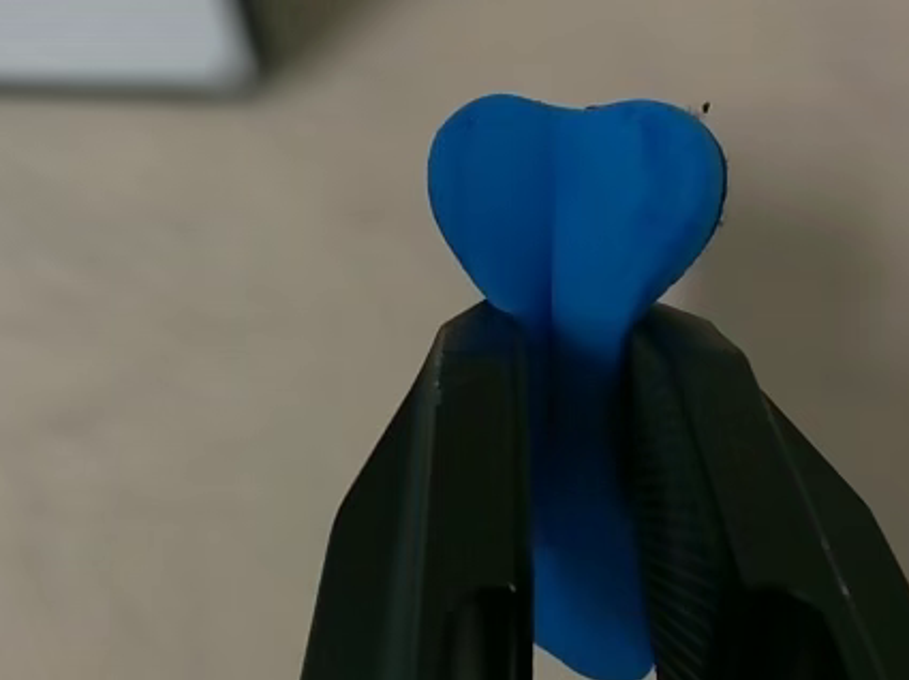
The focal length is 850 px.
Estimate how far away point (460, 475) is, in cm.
6.4
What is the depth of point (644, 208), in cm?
8.7
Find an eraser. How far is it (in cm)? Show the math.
Position in the image: (580, 208)
Edge pixels: (556, 653), (580, 108)
Apparent span = sqrt((580 - 556)^2 + (653 - 108)^2) = 546 px
Real span: about 5.9 cm
Distance from the camera = focal length * real span / apparent span = 850 * 5.9 / 546 = 9.2 cm
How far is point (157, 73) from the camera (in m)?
0.181
